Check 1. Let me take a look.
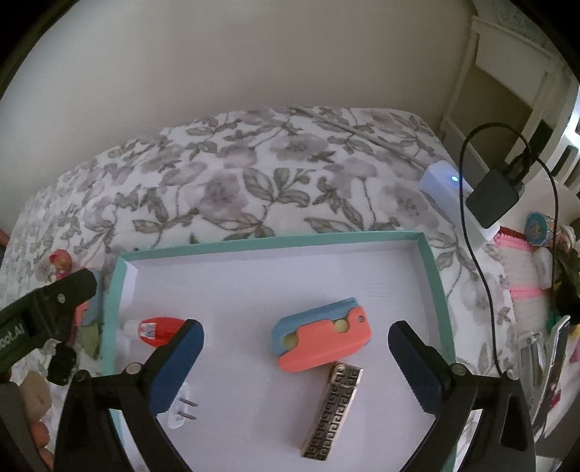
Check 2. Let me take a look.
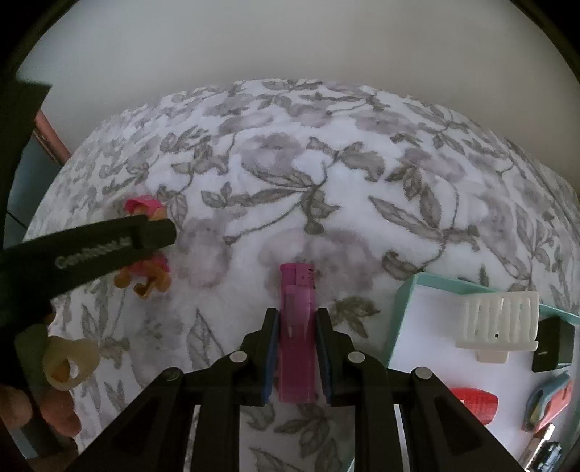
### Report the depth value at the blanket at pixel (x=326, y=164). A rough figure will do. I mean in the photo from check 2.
Around 169 millimeters.

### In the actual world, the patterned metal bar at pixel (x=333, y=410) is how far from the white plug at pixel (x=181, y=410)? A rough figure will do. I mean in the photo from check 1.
Close to 122 millimeters.

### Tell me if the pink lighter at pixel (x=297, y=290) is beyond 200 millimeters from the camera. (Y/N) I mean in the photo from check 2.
N

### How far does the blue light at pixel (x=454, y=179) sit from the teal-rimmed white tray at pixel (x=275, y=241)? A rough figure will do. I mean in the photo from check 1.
They're about 224 millimeters apart.

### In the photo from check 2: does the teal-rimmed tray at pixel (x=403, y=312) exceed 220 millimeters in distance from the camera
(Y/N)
N

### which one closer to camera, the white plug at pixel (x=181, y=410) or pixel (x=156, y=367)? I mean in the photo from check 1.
Pixel (x=156, y=367), it seems.

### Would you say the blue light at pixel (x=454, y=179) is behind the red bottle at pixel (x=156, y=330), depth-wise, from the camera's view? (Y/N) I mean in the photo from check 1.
Y

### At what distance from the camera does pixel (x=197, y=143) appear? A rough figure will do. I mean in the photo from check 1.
Roughly 284 millimeters from the viewpoint.

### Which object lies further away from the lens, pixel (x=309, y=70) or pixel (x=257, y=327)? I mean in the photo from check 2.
The farther one is pixel (x=309, y=70).

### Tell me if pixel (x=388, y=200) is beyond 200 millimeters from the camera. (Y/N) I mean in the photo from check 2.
N

